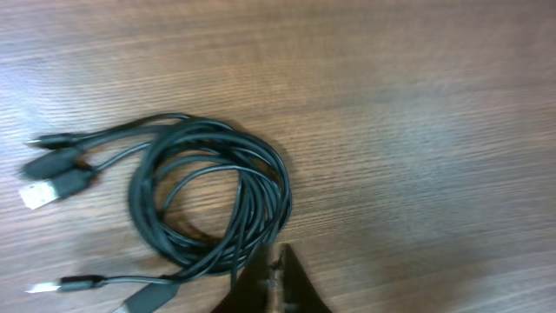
How far from the camera would you say the small connector at x=53, y=189 is? about 6.3 in
Identify whether the small connector at x=53, y=189 is left or right of the gripper in the image. left
